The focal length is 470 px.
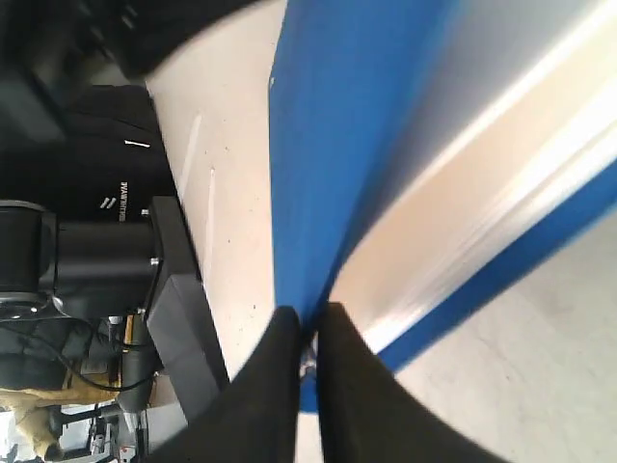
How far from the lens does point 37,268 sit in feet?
1.426

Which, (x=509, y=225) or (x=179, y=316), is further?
(x=179, y=316)

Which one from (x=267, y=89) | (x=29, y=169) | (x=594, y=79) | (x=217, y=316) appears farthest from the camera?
(x=29, y=169)

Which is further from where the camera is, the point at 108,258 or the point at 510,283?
the point at 108,258

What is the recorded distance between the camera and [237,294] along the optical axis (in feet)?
1.224

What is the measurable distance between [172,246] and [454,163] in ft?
1.136

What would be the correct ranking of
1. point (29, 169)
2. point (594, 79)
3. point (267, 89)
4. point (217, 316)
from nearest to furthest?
point (594, 79), point (267, 89), point (217, 316), point (29, 169)

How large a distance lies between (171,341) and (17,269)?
0.511 feet

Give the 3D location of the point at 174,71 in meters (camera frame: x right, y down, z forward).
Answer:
(-0.161, -0.170, 0.579)

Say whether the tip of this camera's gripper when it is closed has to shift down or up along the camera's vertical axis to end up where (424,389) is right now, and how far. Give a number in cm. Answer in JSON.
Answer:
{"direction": "down", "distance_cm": 3.7}

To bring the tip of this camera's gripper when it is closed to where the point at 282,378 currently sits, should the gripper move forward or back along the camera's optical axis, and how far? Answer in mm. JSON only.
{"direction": "back", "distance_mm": 37}

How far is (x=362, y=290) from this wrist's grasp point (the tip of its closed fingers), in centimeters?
10.0

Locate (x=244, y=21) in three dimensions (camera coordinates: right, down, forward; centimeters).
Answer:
(-5.0, -15.3, 38.4)

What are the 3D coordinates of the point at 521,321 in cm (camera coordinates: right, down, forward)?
(6.9, 3.5, 15.5)

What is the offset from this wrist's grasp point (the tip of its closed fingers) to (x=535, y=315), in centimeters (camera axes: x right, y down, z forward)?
(7.0, -0.1, 3.1)

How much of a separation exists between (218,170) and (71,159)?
0.202 m

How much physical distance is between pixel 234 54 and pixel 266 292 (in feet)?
0.666

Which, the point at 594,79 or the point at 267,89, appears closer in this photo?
the point at 594,79

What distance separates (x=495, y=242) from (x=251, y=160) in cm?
22.8

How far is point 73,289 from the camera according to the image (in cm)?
45.1

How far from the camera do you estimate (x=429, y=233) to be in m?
0.187

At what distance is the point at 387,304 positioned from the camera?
206 millimetres

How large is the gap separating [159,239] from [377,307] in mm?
313

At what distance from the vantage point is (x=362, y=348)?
0.093 metres

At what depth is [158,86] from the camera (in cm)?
64.7

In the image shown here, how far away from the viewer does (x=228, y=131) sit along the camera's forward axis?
40.5 cm

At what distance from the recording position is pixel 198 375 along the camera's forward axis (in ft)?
1.575
